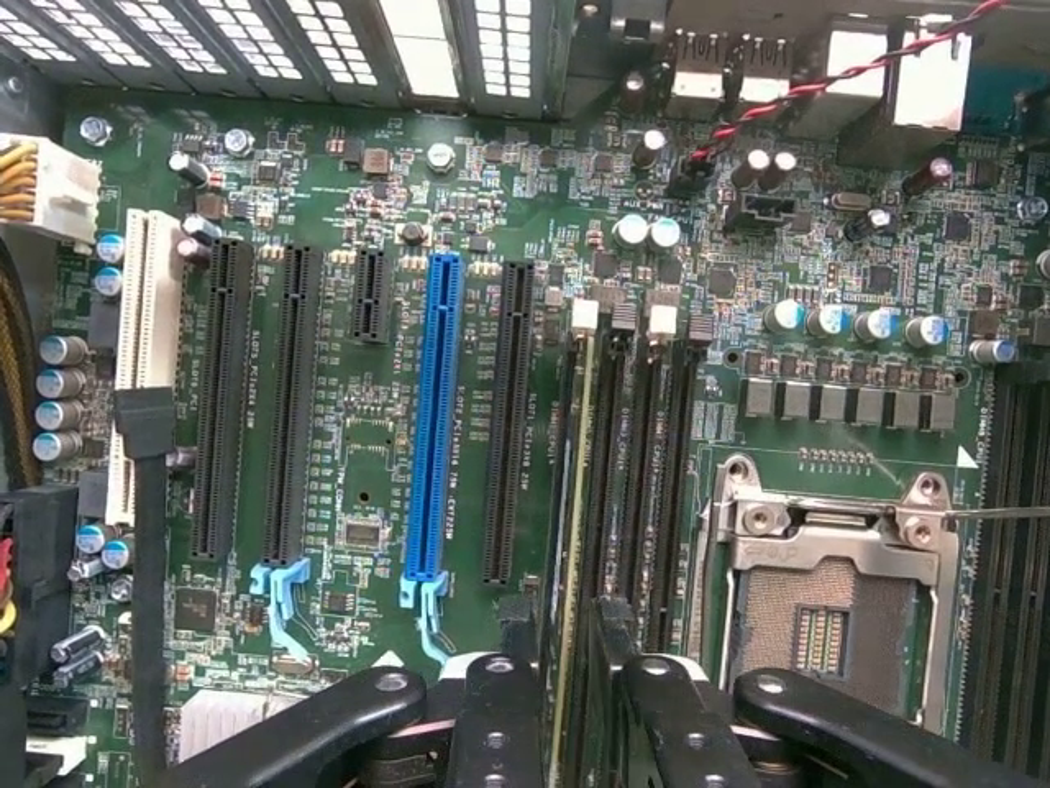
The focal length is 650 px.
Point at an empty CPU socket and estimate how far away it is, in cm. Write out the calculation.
Position in the image: (829, 616)
Endpoints: (708, 581), (937, 602)
Size in pixels = √((937 − 708)² + (602 − 581)²) = 230 px
True size ≈ 6.7 cm
Depth = focal length × true size ÷ size in pixels = 650 × 6.7 ÷ 230 = 18.9 cm
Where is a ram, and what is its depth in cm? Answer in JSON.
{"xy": [575, 493], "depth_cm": 18.3}
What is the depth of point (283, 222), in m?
0.19
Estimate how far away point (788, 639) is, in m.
0.18
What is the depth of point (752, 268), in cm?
18.6
